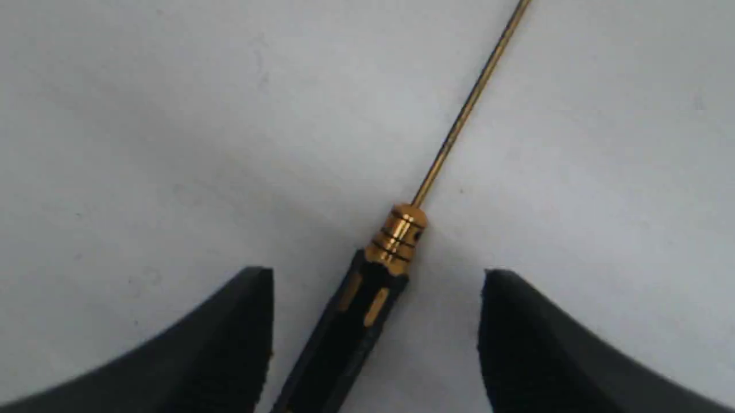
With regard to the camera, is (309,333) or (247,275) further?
(309,333)

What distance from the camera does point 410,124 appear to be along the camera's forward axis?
0.17m

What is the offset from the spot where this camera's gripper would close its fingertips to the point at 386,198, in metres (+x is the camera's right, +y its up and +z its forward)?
(0.004, 0.025, 0.049)

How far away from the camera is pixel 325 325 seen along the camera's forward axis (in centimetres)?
15.8

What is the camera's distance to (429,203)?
16.8cm

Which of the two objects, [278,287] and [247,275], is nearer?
[247,275]

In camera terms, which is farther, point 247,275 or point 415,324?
point 415,324

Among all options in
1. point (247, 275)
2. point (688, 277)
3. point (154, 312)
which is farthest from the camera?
point (154, 312)

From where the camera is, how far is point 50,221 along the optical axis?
18.6cm

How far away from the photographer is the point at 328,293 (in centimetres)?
17.1

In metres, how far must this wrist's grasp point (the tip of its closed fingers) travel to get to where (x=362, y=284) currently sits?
0.03

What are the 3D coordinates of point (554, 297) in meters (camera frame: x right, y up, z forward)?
(0.059, -0.033, 0.162)

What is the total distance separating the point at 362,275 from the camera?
0.16 m

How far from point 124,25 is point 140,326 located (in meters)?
0.11

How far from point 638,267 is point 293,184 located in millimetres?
112

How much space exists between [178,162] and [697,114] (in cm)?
16.9

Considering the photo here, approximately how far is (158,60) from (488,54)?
114 mm

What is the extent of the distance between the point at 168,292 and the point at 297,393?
5.8 cm

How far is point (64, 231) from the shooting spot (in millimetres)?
185

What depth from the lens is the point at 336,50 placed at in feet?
0.57

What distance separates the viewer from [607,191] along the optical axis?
161mm

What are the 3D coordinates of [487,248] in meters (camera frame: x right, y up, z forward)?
(0.038, -0.017, 0.165)

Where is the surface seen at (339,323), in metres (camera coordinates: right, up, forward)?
(-0.009, -0.039, 0.156)

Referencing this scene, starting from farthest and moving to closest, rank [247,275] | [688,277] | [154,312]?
[154,312], [688,277], [247,275]

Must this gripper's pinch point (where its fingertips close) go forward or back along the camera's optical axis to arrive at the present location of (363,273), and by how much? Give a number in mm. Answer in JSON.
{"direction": "forward", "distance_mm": 35}

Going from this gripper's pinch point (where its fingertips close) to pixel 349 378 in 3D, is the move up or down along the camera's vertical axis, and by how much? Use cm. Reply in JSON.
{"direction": "down", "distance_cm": 3.0}
